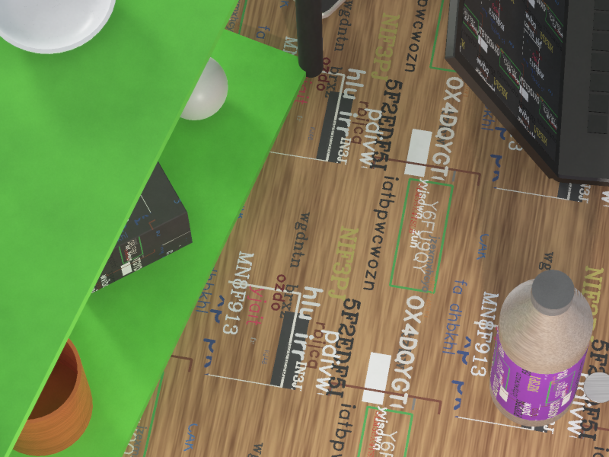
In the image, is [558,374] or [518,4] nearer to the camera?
[558,374]

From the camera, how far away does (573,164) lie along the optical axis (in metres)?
1.834

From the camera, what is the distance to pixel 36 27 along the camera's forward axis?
1554 millimetres

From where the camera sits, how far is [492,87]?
5.644 ft

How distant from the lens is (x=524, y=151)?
6.078 feet

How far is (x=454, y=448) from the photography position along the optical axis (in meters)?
1.753

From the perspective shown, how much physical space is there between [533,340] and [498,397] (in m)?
0.132

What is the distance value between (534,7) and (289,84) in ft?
0.696

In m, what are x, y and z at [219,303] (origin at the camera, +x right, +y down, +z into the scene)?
(-0.068, 0.060, 1.805)

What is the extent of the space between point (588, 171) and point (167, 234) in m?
0.344

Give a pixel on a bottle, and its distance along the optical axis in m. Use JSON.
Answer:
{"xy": [540, 349], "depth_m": 1.622}

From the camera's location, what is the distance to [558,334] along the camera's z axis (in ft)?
5.291

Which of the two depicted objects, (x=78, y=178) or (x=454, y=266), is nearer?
(x=78, y=178)

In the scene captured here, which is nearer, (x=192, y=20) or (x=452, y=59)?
(x=192, y=20)

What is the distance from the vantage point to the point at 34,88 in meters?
1.540

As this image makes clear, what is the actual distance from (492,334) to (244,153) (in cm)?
25.1

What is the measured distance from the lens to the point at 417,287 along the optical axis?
1.807 metres

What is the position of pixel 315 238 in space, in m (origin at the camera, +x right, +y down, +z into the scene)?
(0.009, 0.008, 1.826)
